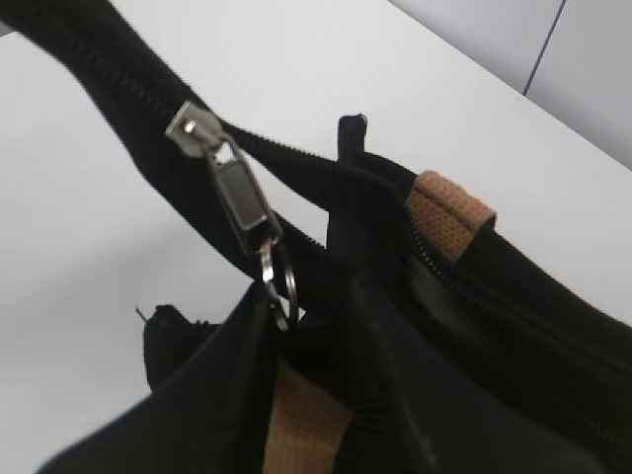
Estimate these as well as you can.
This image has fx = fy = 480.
Compare the depth of the spot at pixel (x=183, y=44) and the spot at pixel (x=65, y=148). Which is farther? -> The spot at pixel (x=183, y=44).
how far the spot at pixel (x=544, y=419) from the spot at pixel (x=457, y=93)
Answer in cm. -> 34.0 cm.
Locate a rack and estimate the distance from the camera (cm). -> I don't see any rack in this image.
Point to a silver slider, then give the depth in cm. -> (x=198, y=127), 9.4 cm
